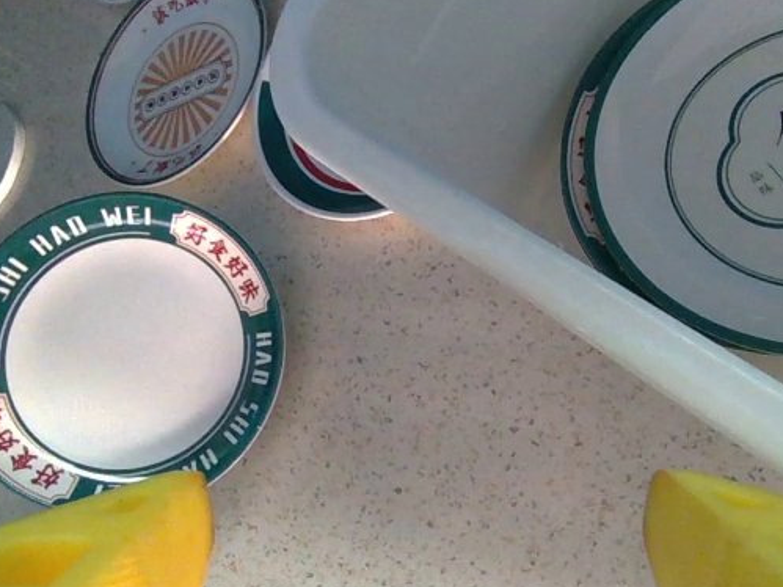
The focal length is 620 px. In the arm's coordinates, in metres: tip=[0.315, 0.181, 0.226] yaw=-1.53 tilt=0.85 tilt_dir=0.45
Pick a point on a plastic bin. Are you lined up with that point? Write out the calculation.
Plastic bin: pixel (444, 21)
Where the gripper would land, going straight down: (622, 478)
Gap right in the image ~ -0.027 m
Gap up in the image ~ 0.158 m
Image right, in the arm's axes = (cos(yaw), sin(yaw)) = (cos(-1.53), sin(-1.53)) = (0.041, -0.999)
Image up, in the arm's axes = (-sin(yaw), cos(yaw)) = (0.999, 0.041)
Move = gap right * image right + gap up * image up = -0.027 * (0.041, -0.999) + 0.158 * (0.999, 0.041) = (0.157, 0.033) m
Target = tip + move = (0.315, 0.181) + (0.157, 0.033) = (0.472, 0.214) m
Distance to move = sqrt(0.157**2 + 0.033**2) = 0.160 m
Lined up (within 0.02 m)? 0.160 >= 0.02, so no
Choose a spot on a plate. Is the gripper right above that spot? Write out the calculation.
Plate: pixel (121, 324)
Where the gripper would land, going straight down: (622, 478)
Gap right in the image ~ -0.278 m
Gap up in the image ~ 0.090 m
Image right, in the arm's axes = (cos(yaw), sin(yaw)) = (cos(-1.53), sin(-1.53)) = (0.041, -0.999)
Image up, in the arm's axes = (-sin(yaw), cos(yaw)) = (0.999, 0.041)
Move = gap right * image right + gap up * image up = -0.278 * (0.041, -0.999) + 0.090 * (0.999, 0.041) = (0.079, 0.281) m
Target = tip + move = (0.315, 0.181) + (0.079, 0.281) = (0.394, 0.462) m
Distance to move = sqrt(0.079**2 + 0.281**2) = 0.292 m
Lined up (within 0.02 m)? 0.292 >= 0.02, so no
